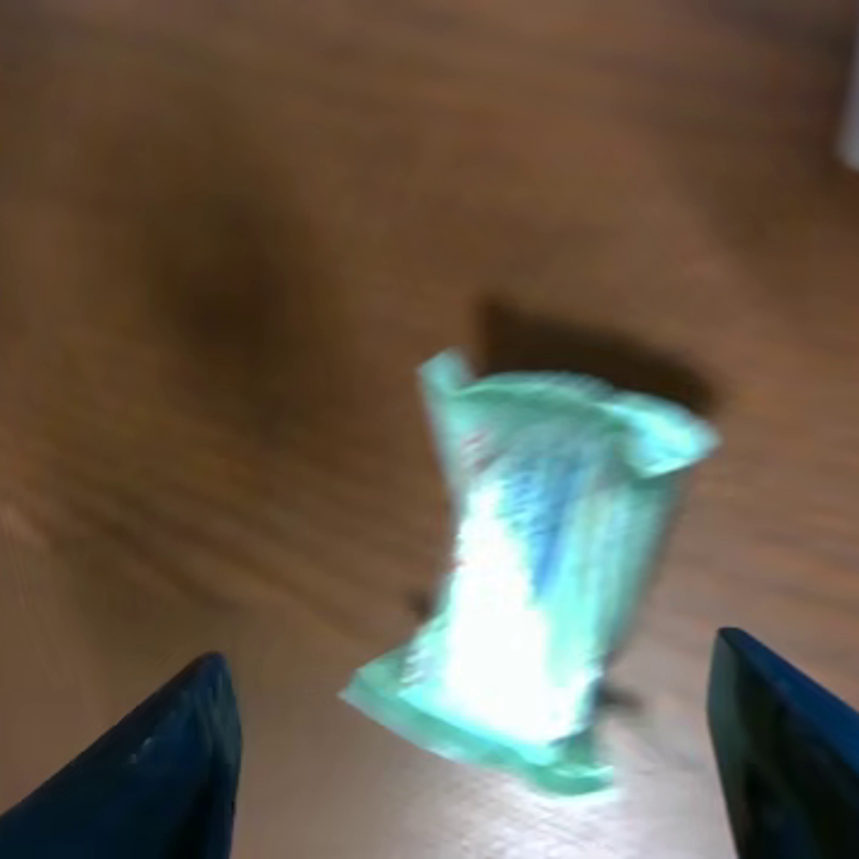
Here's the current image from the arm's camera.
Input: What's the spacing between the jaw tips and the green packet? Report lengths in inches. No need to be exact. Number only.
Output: 5
